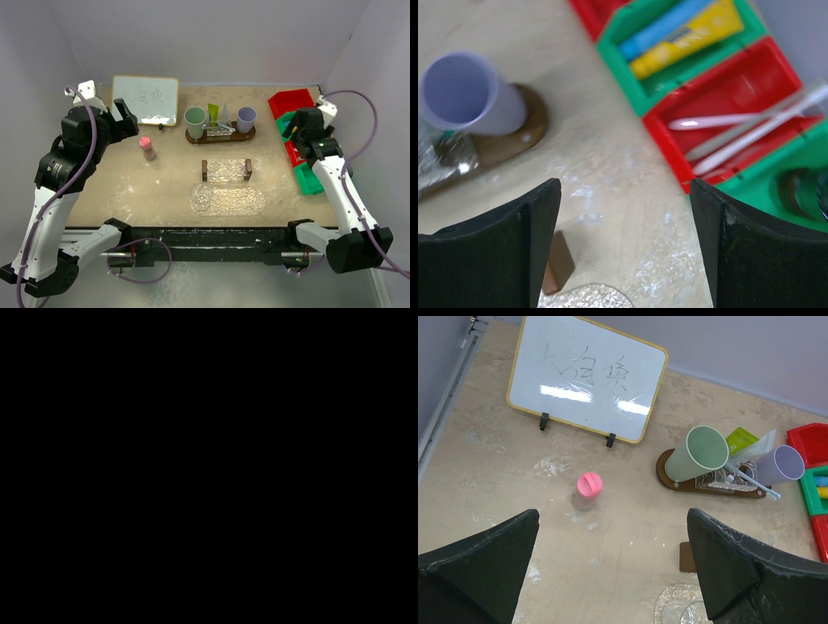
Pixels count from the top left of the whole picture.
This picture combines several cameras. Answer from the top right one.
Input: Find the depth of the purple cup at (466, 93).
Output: roughly 29.1 centimetres
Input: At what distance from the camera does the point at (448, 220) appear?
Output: roughly 36.7 centimetres
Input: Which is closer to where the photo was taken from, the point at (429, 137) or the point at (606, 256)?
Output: the point at (429, 137)
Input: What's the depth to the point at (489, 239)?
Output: roughly 7.2 centimetres
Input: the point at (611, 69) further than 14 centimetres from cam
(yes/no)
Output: yes
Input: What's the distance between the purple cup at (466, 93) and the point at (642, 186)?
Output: roughly 25.2 centimetres
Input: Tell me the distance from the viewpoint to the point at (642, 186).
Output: roughly 36.5 centimetres
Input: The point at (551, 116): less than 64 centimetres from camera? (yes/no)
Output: yes
